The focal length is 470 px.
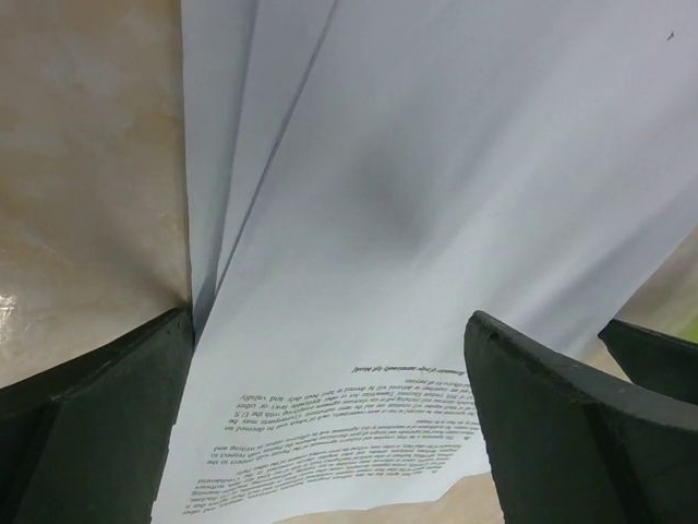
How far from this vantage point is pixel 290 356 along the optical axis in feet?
0.588

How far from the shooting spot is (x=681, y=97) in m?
0.173

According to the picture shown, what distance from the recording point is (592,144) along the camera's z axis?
171 mm

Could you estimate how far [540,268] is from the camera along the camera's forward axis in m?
0.206

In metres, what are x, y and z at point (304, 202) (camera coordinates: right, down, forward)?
(-0.013, -0.017, 0.139)

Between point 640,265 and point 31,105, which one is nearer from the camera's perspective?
point 31,105

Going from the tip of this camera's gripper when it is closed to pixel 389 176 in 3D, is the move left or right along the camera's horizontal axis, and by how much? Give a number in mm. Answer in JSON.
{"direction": "right", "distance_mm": 20}

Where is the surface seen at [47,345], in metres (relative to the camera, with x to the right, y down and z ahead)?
(-0.090, 0.025, 0.135)

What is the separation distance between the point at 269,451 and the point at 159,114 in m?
0.161

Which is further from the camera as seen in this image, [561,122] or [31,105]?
[561,122]

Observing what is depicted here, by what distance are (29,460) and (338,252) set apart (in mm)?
104

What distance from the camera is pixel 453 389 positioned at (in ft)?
0.799

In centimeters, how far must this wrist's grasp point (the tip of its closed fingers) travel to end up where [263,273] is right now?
2.5

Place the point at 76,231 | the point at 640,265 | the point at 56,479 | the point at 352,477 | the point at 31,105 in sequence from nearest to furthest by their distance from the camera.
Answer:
the point at 56,479
the point at 31,105
the point at 76,231
the point at 640,265
the point at 352,477

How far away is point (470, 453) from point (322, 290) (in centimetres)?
20.2

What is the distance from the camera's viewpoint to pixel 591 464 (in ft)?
0.257

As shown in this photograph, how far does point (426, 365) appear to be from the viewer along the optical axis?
0.721 ft

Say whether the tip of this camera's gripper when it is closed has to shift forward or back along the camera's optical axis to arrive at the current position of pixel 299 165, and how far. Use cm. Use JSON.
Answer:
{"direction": "back", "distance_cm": 1.8}

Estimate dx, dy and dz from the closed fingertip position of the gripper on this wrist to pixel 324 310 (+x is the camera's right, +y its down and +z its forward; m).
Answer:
(-0.001, -0.002, 0.022)

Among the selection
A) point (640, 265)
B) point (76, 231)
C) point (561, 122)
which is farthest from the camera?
point (640, 265)

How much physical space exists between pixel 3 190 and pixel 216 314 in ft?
0.228

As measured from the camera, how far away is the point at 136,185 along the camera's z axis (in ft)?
0.381

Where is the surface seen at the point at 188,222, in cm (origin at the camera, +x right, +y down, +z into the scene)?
(-4.5, -1.1, 12.8)

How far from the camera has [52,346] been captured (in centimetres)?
13.6

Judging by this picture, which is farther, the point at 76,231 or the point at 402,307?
the point at 402,307

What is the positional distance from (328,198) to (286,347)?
2.51 inches

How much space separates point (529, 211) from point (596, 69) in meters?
0.052
